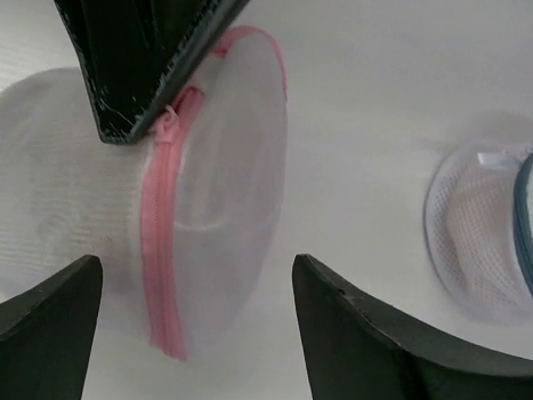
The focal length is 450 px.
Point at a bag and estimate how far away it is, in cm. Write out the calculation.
Position in the image: (500, 200)
Endpoints: (498, 143), (498, 321)
Size in the image = 321 − 143 = 178 px
Actual size ≈ 14.6 cm
Distance from the camera = focal length × actual size / size in the image = 450 × 14.6 / 178 = 36.9 cm
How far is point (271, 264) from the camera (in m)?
0.36
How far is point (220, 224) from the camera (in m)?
0.16
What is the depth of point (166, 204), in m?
0.14
